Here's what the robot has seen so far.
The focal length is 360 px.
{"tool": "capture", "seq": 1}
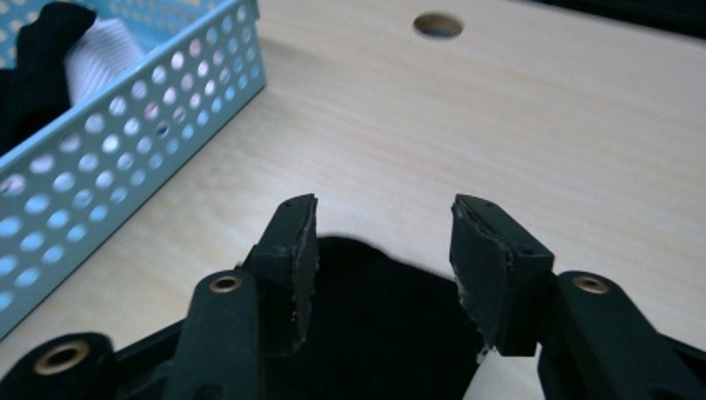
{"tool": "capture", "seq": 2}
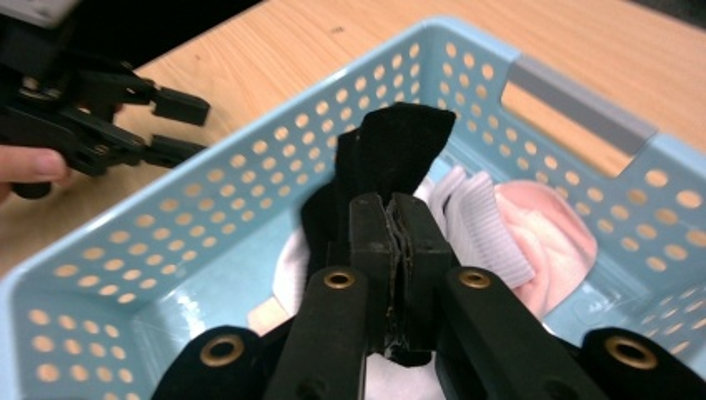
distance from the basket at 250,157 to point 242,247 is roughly 3 in
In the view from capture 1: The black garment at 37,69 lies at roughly 9 in from the camera.
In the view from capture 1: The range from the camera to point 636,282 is 8 in.
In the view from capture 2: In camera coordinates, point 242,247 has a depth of 10 in.
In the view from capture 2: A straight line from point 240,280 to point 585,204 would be 9 in long.
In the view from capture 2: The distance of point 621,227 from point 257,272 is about 9 in.
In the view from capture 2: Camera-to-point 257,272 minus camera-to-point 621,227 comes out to 2 in.
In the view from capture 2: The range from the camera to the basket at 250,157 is 8 in.
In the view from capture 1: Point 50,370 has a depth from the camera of 2 in.
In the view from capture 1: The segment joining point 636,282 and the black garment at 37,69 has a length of 15 in.
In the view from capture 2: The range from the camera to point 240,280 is 10 in.
